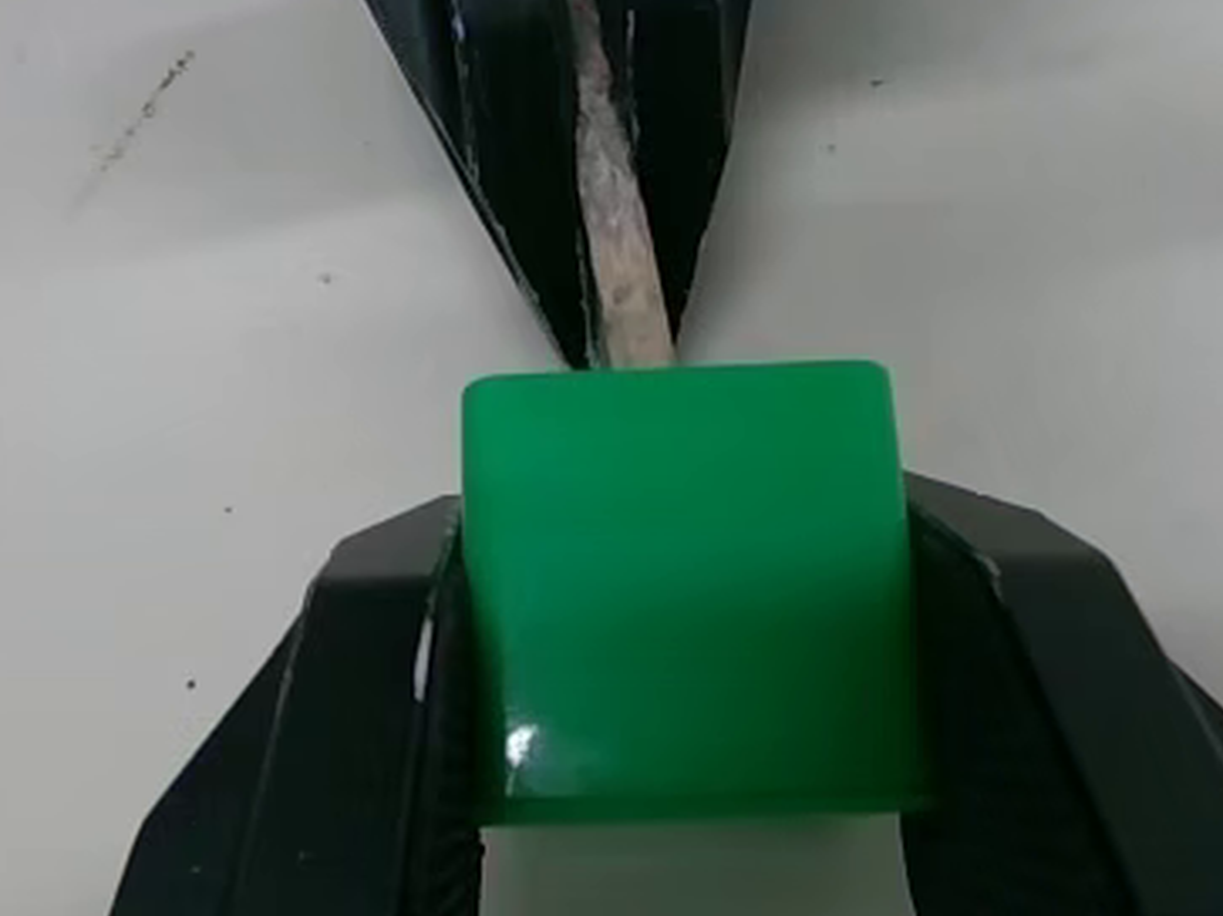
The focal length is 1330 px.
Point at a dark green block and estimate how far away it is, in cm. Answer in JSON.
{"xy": [685, 597], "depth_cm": 8.1}
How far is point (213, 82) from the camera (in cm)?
13.0
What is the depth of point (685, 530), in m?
0.082
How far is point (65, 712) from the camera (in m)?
0.109
